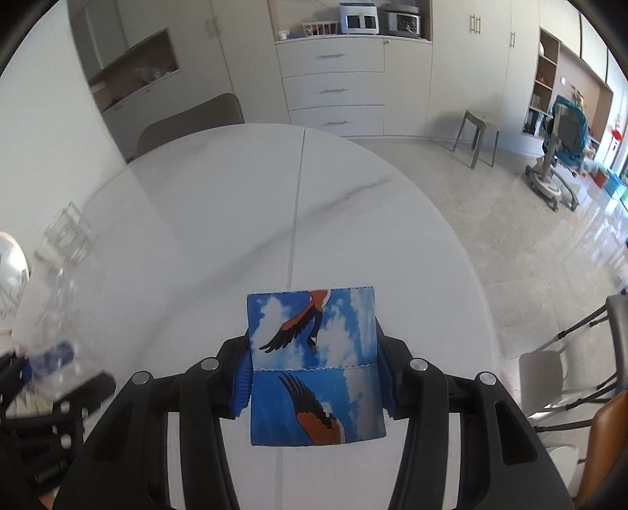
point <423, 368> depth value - 7.1 cm
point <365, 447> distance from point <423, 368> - 17.4 cm
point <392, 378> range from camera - 7.2 cm
